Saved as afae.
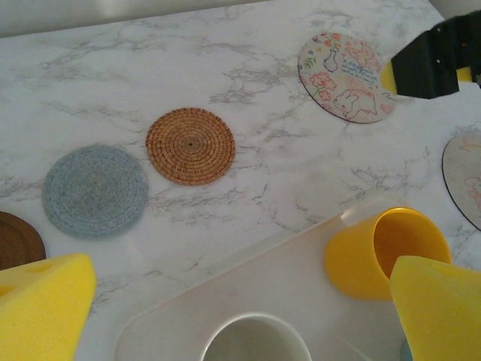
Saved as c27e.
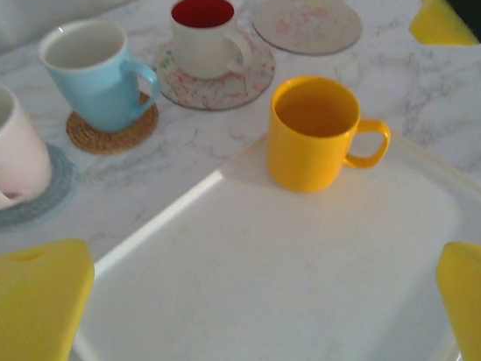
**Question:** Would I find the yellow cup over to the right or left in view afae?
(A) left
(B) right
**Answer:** (B) right

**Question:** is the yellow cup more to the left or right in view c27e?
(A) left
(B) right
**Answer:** (B) right

